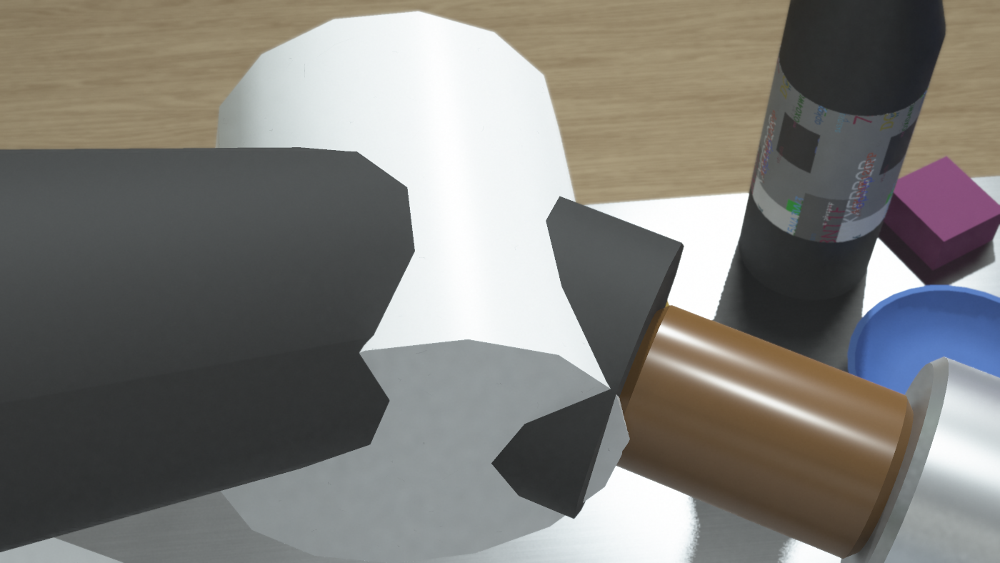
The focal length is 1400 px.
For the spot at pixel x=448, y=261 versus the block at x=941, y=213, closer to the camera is the spot at pixel x=448, y=261.
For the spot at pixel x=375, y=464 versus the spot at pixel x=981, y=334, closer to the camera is the spot at pixel x=375, y=464.
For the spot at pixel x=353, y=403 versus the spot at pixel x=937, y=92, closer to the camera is the spot at pixel x=353, y=403.
